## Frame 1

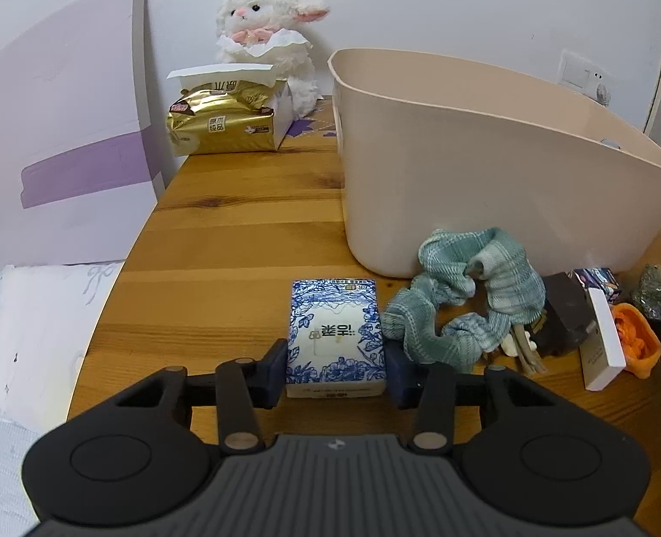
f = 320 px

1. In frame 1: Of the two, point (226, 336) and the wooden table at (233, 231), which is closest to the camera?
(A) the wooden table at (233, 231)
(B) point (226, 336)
(B)
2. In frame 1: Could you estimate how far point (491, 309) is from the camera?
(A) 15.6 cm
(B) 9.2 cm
(A)
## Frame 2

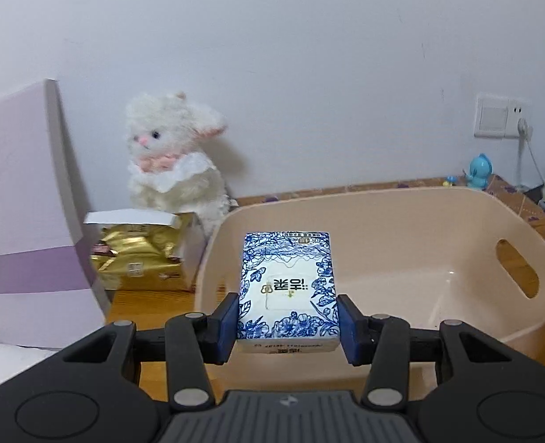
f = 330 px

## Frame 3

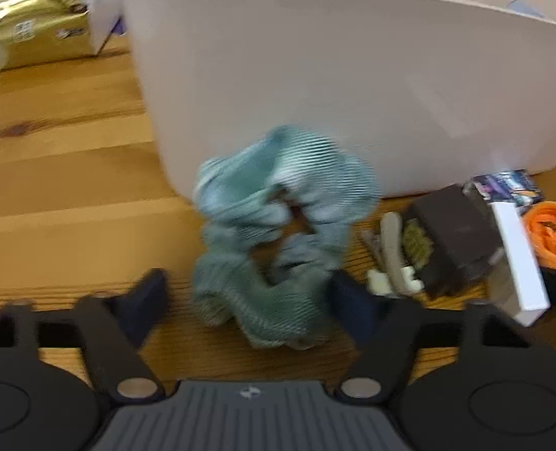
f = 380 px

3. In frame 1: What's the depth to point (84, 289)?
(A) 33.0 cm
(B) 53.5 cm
(B)
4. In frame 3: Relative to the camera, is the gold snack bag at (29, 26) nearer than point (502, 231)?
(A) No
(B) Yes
(A)
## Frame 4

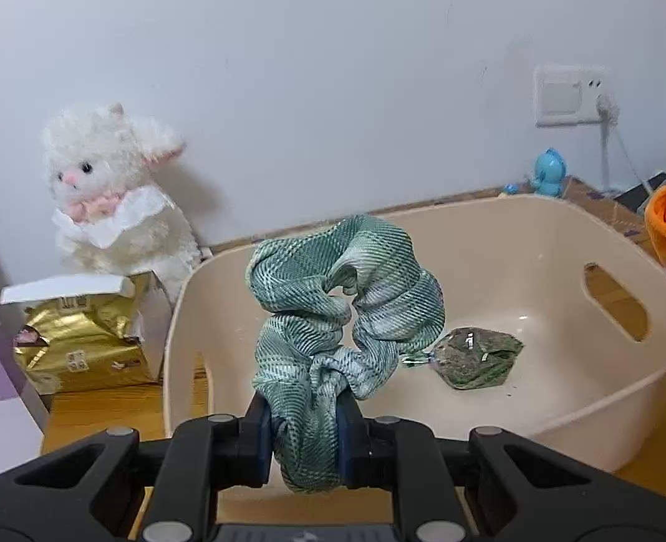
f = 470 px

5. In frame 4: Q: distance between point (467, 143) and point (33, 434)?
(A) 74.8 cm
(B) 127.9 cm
(A)
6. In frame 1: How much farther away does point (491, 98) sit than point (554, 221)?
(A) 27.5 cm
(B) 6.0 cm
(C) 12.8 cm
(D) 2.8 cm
(C)
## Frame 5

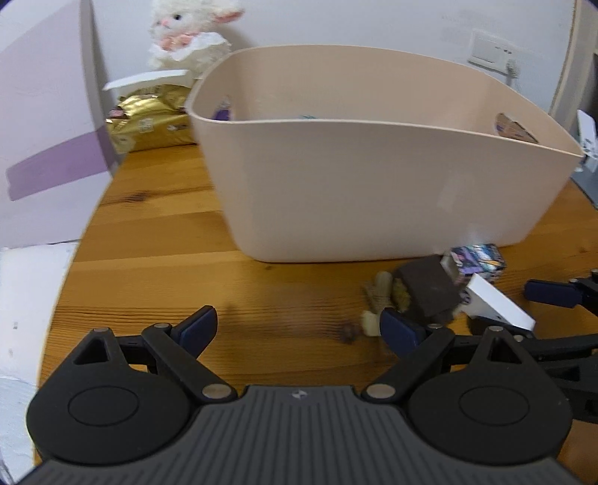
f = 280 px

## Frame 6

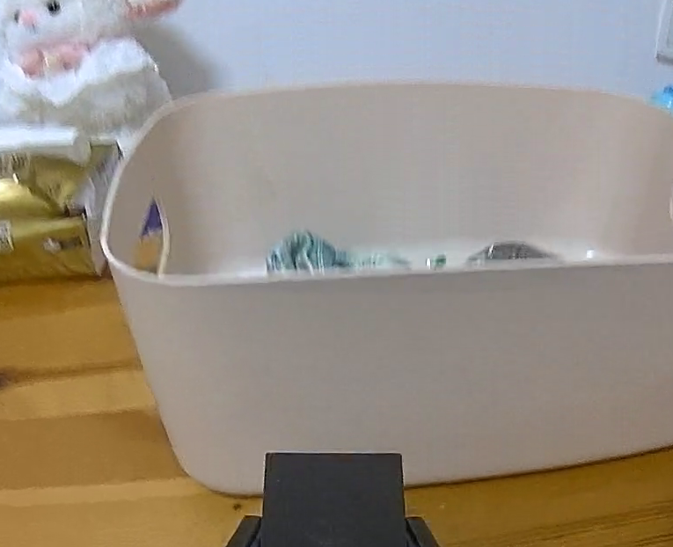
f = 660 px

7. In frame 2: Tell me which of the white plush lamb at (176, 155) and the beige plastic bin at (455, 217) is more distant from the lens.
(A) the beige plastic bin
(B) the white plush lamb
(B)
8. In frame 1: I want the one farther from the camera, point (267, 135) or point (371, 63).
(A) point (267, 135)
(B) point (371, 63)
(A)
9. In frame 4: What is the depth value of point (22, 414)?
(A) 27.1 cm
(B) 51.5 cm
(B)
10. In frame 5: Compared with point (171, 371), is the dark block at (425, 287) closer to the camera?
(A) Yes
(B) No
(B)
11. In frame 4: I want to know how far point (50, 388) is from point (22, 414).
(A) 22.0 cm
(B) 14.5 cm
(A)
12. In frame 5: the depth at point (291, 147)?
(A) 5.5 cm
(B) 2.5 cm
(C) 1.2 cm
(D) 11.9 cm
(D)
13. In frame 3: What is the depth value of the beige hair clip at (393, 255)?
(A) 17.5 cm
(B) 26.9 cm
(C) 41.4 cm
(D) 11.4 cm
(A)
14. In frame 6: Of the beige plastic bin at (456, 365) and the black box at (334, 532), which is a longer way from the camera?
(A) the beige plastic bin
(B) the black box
(A)
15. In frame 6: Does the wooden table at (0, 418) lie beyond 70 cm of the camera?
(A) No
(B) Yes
(A)
